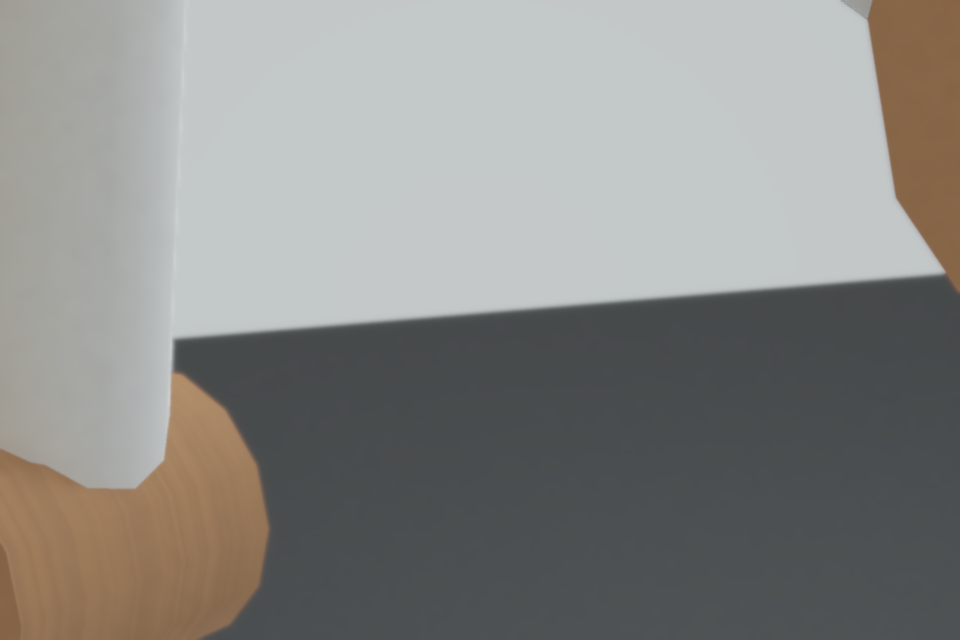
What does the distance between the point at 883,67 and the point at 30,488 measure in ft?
0.964

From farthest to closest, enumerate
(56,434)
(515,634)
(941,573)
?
(941,573)
(515,634)
(56,434)

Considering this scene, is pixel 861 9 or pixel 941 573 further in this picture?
pixel 941 573

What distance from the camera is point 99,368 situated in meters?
0.415

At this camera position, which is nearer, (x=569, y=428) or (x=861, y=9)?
(x=861, y=9)

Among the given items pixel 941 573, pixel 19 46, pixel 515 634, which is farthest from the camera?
pixel 941 573

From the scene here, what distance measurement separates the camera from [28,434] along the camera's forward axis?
1.356 ft

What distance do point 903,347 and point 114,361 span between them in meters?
4.820

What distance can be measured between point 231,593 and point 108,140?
13.9cm

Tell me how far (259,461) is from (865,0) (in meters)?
3.604

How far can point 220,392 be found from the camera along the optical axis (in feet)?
14.284

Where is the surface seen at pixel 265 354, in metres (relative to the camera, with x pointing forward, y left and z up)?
(4.791, 0.628, -0.101)

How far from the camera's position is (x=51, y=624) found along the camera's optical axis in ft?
1.326

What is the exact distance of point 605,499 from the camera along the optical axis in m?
3.524

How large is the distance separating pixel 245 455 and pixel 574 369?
4224 mm

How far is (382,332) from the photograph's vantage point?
16.763 feet

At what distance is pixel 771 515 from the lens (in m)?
3.439

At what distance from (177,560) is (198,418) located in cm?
4.3

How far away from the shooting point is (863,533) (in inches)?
131.39

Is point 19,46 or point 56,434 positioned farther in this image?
point 56,434

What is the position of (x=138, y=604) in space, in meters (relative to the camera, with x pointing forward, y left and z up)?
(0.431, 0.090, -0.075)

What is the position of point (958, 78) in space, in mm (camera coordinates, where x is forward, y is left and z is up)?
(164, -48, 24)

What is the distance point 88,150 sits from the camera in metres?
0.399
